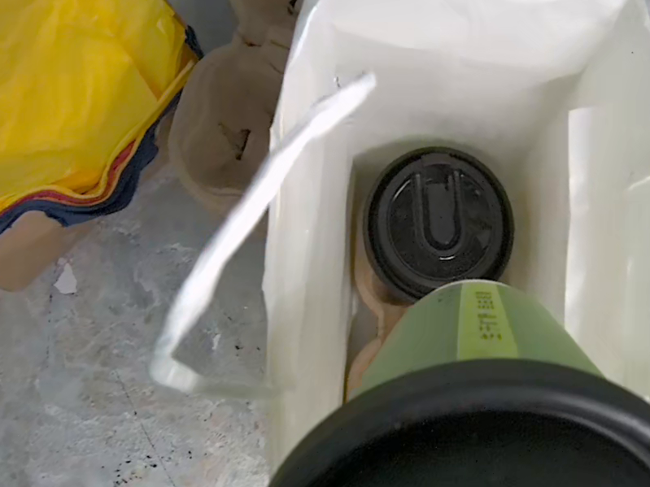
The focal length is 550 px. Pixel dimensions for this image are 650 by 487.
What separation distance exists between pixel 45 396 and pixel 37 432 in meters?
0.03

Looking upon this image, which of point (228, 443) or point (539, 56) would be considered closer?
point (539, 56)

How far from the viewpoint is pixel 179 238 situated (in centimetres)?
47.0

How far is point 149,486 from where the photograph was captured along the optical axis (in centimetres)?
43.5

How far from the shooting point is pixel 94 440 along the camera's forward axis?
0.45m

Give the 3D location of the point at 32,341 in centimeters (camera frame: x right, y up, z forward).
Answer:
(-20.3, -7.3, 46.9)

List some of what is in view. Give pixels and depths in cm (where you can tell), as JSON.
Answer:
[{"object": "open white paper bag", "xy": [473, 32], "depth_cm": 22.7}, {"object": "olive-green cup", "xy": [473, 345]}]

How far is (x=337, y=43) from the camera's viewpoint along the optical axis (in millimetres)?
236

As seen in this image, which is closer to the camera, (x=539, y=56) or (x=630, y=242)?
(x=630, y=242)

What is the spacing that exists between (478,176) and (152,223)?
26.7 cm

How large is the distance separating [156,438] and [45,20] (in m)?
0.28

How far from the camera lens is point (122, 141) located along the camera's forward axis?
440mm

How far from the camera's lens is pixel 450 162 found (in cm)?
31.2

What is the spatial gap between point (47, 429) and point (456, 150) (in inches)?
13.87

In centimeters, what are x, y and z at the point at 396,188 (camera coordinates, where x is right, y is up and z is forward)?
(4.2, 2.8, 31.6)

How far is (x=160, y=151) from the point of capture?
0.47 metres

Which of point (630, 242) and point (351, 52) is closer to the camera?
point (630, 242)

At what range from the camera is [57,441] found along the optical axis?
451 millimetres
